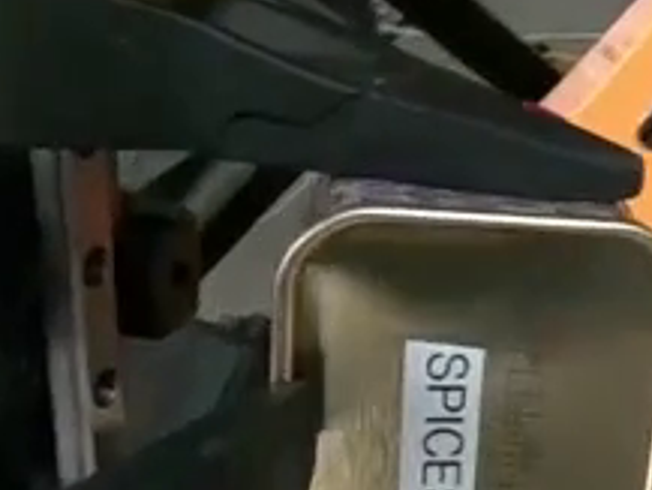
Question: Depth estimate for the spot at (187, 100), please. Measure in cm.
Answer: 12.6 centimetres

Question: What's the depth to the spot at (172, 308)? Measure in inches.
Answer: 6.6 inches

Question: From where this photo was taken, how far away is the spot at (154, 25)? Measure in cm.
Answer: 12.3 centimetres

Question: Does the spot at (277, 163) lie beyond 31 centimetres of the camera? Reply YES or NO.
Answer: NO

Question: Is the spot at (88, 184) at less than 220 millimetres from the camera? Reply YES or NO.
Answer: YES

